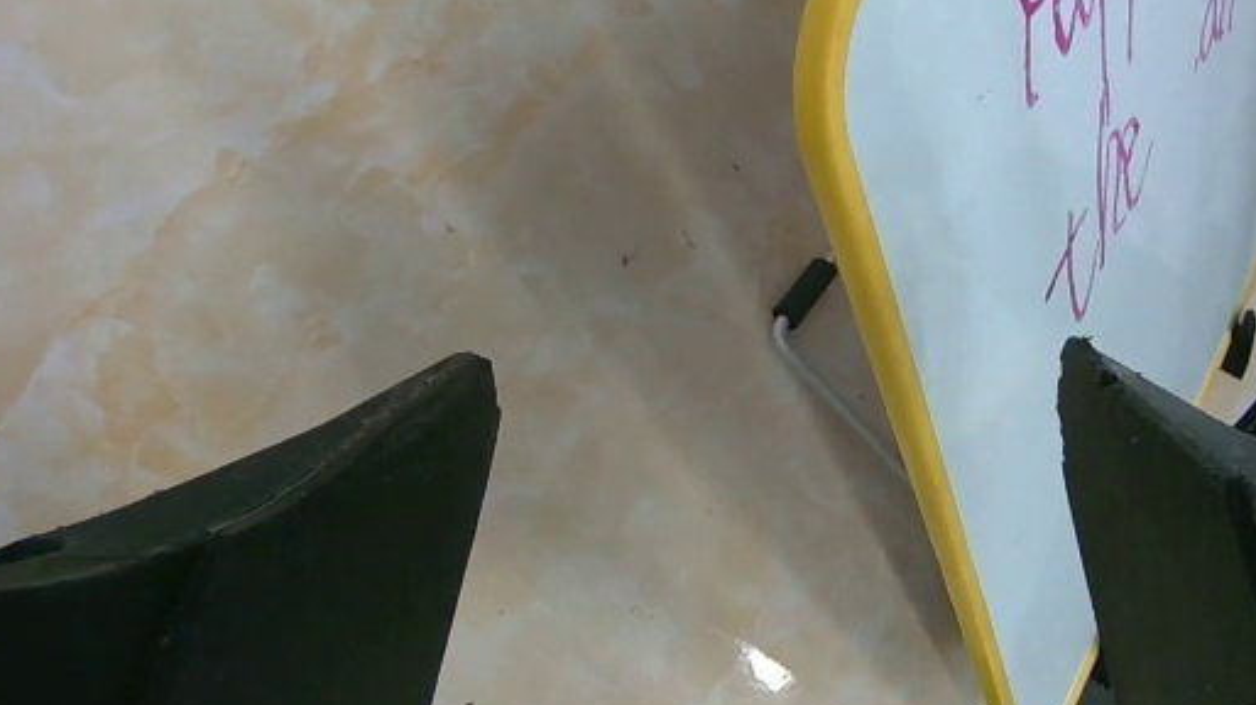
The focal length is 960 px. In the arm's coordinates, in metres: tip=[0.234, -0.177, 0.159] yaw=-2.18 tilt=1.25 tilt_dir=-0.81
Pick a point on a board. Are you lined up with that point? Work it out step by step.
Board: pixel (1058, 59)
Going straight down, the gripper lands at: (519, 461)
Offset right in the image ≈ 0.066 m
Offset up in the image ≈ 0.070 m
Image right, in the arm's axes = (cos(yaw), sin(yaw)) = (cos(-2.18), sin(-2.18)) = (-0.572, -0.820)
Image up, in the arm's axes = (-sin(yaw), cos(yaw)) = (0.820, -0.572)
Move = offset right × image right + offset up × image up = 0.066 × (-0.572, -0.820) + 0.070 × (0.820, -0.572) = (0.020, -0.094) m
Target = tip + move = (0.234, -0.177) + (0.020, -0.094) = (0.254, -0.271) m
Length of the move = √(0.020² + (-0.094)²) = 0.096 m
Lined up (within 0.02 m)? 0.096 ≥ 0.02, so no
